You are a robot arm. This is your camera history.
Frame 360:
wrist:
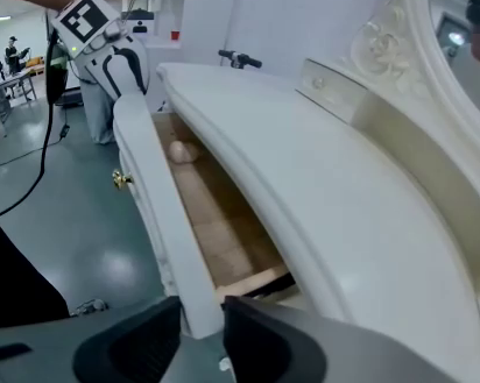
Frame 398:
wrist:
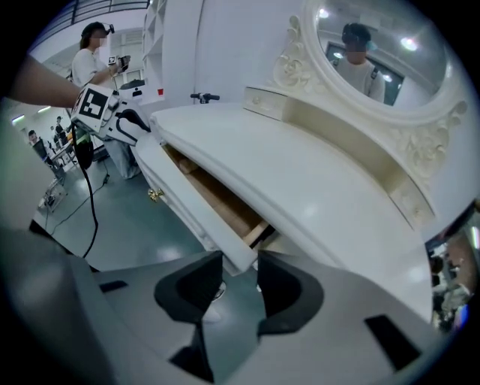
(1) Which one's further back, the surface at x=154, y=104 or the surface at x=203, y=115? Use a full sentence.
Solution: Ranking the surface at x=154, y=104 and the surface at x=203, y=115 by depth, the farther comes out as the surface at x=154, y=104.
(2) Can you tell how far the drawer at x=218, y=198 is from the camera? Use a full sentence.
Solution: Measured from the camera, the drawer at x=218, y=198 is 25.8 cm away.
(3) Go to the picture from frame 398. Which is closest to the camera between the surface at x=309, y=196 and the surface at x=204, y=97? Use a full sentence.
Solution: Between the surface at x=309, y=196 and the surface at x=204, y=97, the one that comes first in depth is the surface at x=309, y=196.
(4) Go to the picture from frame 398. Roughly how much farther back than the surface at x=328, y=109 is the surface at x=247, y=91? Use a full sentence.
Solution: The camera's distance to the surface at x=247, y=91 is greater than its distance to the surface at x=328, y=109 by 11.2 cm.
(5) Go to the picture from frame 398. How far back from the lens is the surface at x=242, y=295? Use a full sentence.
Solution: The range from the camera to the surface at x=242, y=295 is 56.9 cm.
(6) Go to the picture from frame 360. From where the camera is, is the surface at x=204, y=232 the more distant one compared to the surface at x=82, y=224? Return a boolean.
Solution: False
